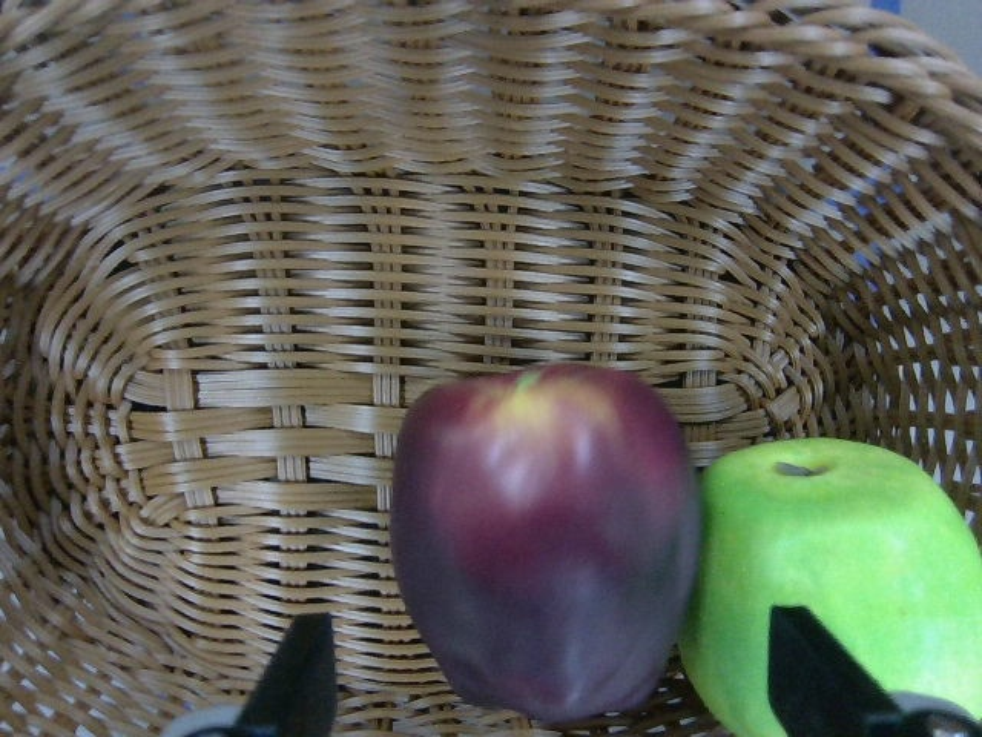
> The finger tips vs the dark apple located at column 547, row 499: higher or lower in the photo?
Lower
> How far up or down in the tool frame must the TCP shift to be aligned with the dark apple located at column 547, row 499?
Up 2.7 cm
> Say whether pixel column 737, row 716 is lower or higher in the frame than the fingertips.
Lower
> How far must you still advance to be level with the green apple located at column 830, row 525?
About 1.6 cm
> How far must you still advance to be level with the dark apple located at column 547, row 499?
About 0.7 cm
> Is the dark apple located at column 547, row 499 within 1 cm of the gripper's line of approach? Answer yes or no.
No
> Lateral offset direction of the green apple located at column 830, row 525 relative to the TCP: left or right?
Right
